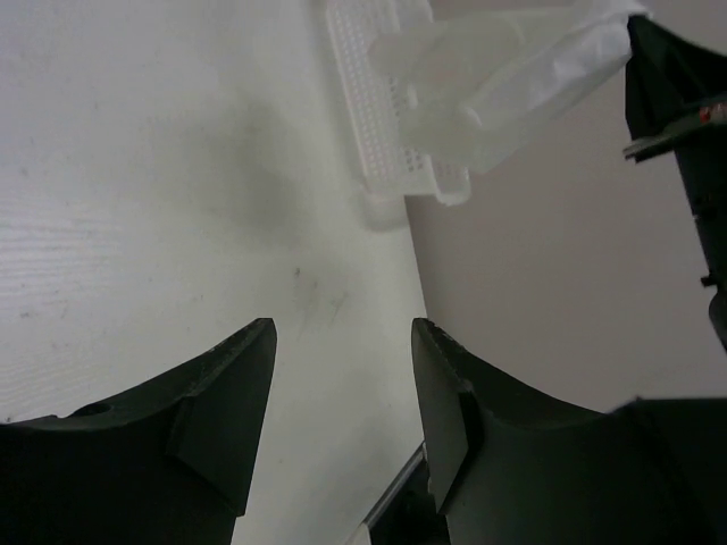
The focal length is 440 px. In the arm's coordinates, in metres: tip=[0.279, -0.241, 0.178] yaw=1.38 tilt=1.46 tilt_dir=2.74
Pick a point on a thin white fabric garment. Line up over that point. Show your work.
Thin white fabric garment: pixel (485, 85)
Going straight down, the gripper lands at: (50, 381)
Gap right in the picture ~ 0.120 m
Gap up in the picture ~ 0.216 m
Picture right, in the arm's axes = (cos(yaw), sin(yaw)) = (cos(1.38), sin(1.38)) = (0.190, 0.982)
Picture up, in the arm's axes = (-sin(yaw), cos(yaw)) = (-0.982, 0.190)
Move = gap right * picture right + gap up * picture up = 0.120 * (0.190, 0.982) + 0.216 * (-0.982, 0.190) = (-0.189, 0.159) m
Target = tip + move = (0.279, -0.241) + (-0.189, 0.159) = (0.090, -0.082) m
Length of the move = sqrt((-0.189)**2 + 0.159**2) = 0.247 m
Lined up already (within 0.02 m)? 0.247 >= 0.02, so no
